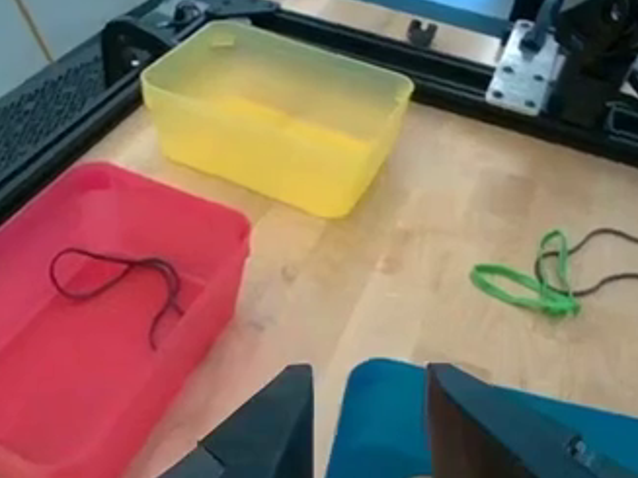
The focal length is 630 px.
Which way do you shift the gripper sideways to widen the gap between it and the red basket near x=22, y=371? right
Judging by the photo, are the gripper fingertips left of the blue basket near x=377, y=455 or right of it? left
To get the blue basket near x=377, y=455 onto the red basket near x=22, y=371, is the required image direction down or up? up
